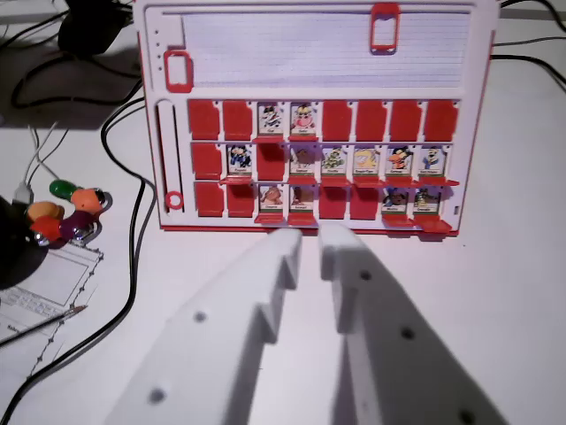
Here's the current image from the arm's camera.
Judging from the image, how far is point 24,343 from point 194,96? Give it in millimeters. Tell me briefly. As the crow flies, point 24,343 to point 194,96 is 275 mm.
How much distance separates the camera from point 194,96? Give it in millimeters. Tell me briefly. From the lens, point 194,96 is about 282 mm away.
camera to point 24,343 distance pls
Give it in millimeters. Tell me briefly. The z-distance from the camera to point 24,343 is 278 mm.
Distance of point 166,184 relative to point 455,233? Give it in millimeters. Tell me briefly. The segment joining point 455,233 and point 166,184 has a length of 299 mm.
